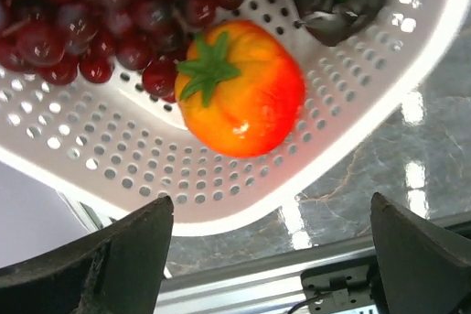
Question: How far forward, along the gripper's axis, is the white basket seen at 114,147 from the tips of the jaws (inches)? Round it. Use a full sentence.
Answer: Measured along the approach axis, the fingertips are short of the white basket seen at 114,147 by 3 inches.

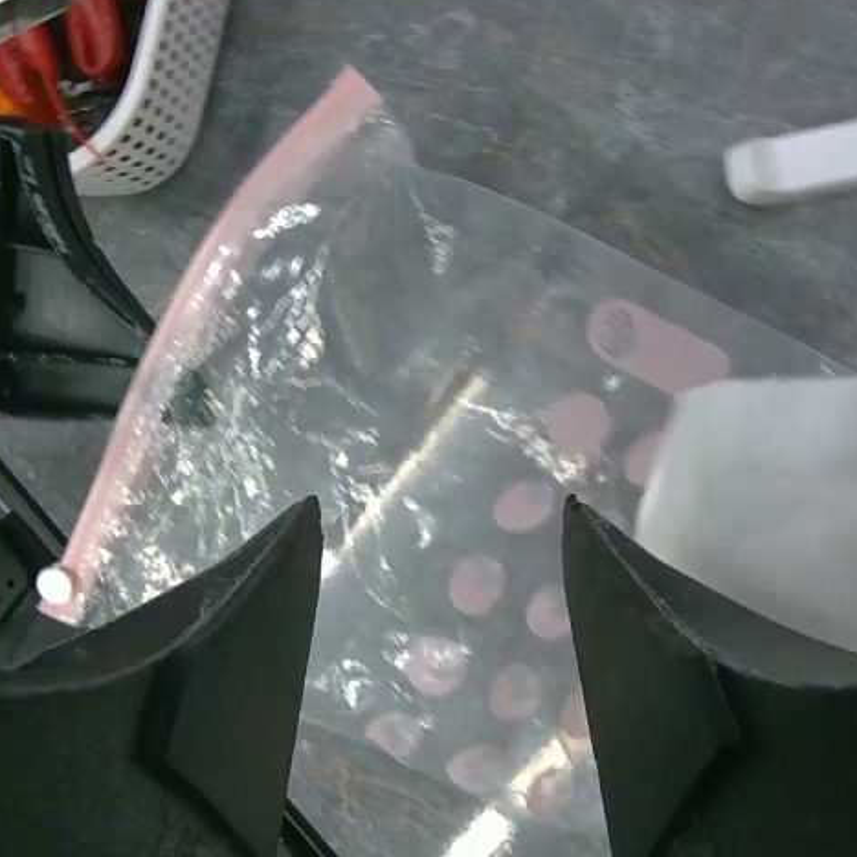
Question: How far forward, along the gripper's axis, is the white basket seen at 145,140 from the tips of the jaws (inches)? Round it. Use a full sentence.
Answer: Measured along the approach axis, the fingertips are short of the white basket seen at 145,140 by 13 inches.

